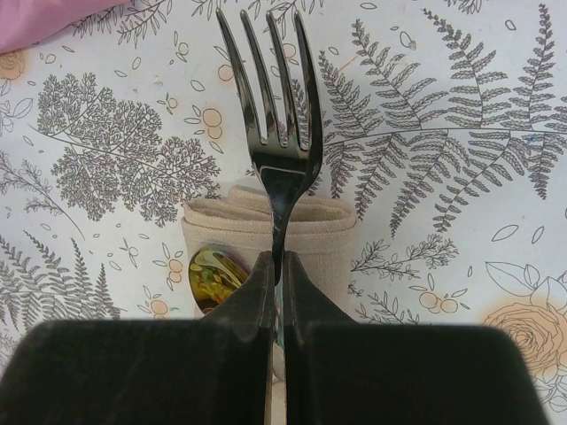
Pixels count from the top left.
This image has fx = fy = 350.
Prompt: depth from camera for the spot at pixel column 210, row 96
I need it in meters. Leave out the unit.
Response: 0.18

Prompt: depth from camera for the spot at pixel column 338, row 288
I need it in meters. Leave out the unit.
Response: 0.17

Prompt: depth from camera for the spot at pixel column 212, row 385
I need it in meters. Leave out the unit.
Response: 0.03

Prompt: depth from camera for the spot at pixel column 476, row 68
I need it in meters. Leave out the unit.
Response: 0.15

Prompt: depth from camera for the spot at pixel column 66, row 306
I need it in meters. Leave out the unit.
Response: 0.26

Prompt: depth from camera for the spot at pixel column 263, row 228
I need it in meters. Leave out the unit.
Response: 0.16

